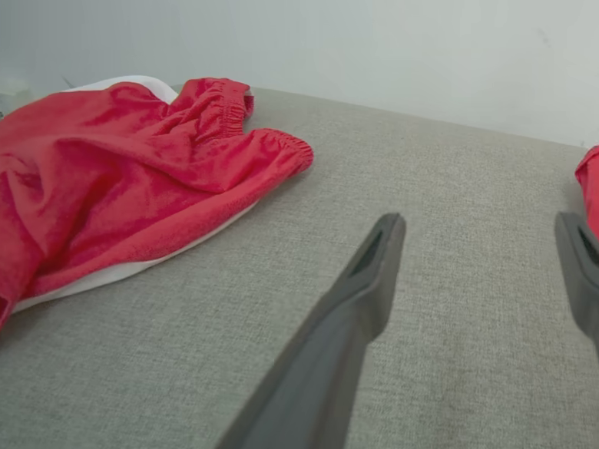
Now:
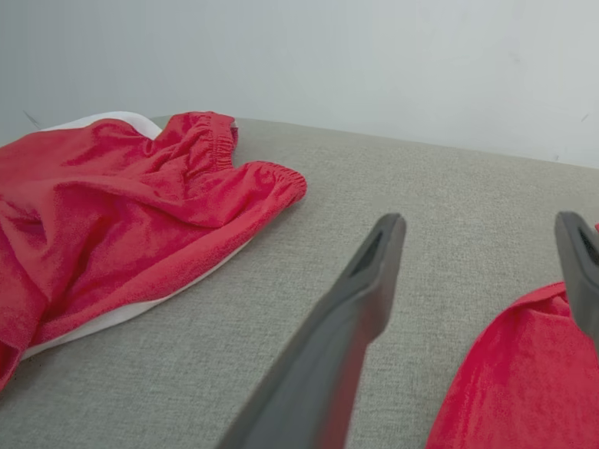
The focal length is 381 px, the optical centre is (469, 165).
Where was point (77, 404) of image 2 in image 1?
[65, 358]
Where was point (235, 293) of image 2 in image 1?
[231, 259]
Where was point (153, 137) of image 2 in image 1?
[169, 102]
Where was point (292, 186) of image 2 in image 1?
[296, 154]
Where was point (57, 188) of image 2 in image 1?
[58, 143]
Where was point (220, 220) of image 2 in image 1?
[223, 185]
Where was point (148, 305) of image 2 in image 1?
[143, 265]
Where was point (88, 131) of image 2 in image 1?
[107, 93]
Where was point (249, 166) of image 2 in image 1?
[256, 133]
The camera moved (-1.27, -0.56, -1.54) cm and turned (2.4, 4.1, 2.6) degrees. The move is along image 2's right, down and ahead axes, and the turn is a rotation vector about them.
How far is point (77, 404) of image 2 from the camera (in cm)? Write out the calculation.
Same point in image 1: (65, 358)
Lens distortion: too large to triangulate
Depth by eye ≈ 15.7 cm
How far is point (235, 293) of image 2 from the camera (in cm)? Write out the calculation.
Same point in image 1: (231, 259)
Lens distortion: small
With the camera's turn undone = (231, 259) rotated by (-2.4, -4.1, -2.6) degrees = (193, 293)
Disparity in x = 193 − 235 = -42 px
Pixels from centre = 193 − 469 = -276 px
Depth = (focal length × move right − pixels from centre × move ahead) ÷ disparity = (381 × (-1.27) − (-276) × (-1.54)) ÷ (-42) = (-483.87 − 425.04) ÷ (-42) = -908.91 ÷ (-42) = 21.6 cm
